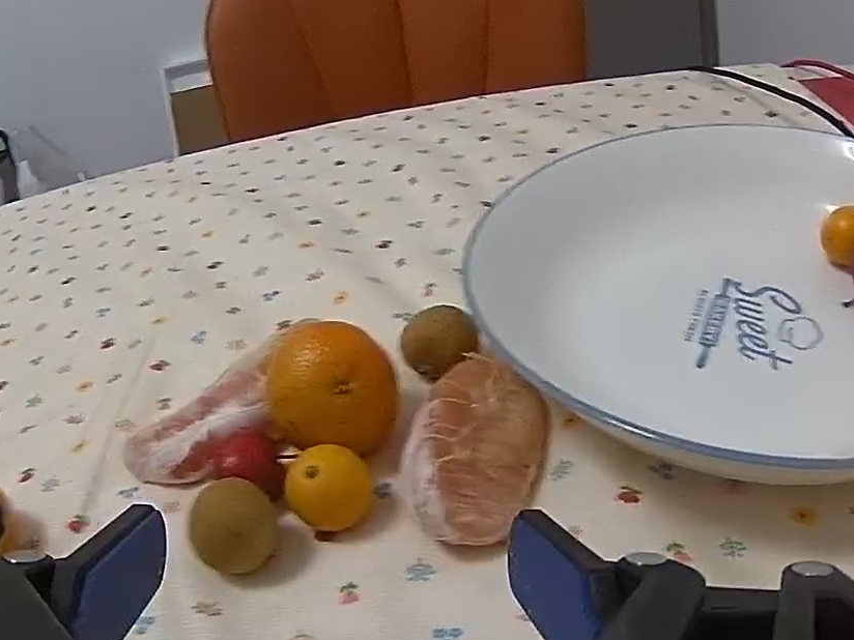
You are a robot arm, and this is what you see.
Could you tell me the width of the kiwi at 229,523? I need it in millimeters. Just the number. 25
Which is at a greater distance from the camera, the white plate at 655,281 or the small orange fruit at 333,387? white plate
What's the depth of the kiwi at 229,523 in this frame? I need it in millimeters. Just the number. 209
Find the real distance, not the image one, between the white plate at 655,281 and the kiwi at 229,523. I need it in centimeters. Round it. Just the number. 18
